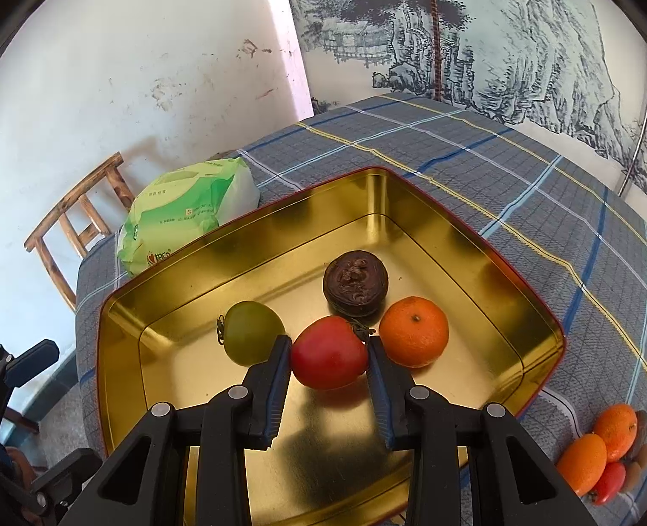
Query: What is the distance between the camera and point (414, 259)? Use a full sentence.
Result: From the viewpoint of this photo, point (414, 259) is 0.184 m away.
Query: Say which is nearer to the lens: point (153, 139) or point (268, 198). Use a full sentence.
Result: Out of point (153, 139) and point (268, 198), closest to the camera is point (268, 198).
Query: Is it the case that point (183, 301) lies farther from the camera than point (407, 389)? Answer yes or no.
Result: yes
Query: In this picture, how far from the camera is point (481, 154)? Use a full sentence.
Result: The camera's distance to point (481, 154) comes out to 0.276 m.
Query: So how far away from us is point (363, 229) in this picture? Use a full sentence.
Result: Point (363, 229) has a depth from the camera of 0.209 m.
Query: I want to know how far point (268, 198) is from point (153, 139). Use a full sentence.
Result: From point (268, 198) to point (153, 139) it is 0.706 m.
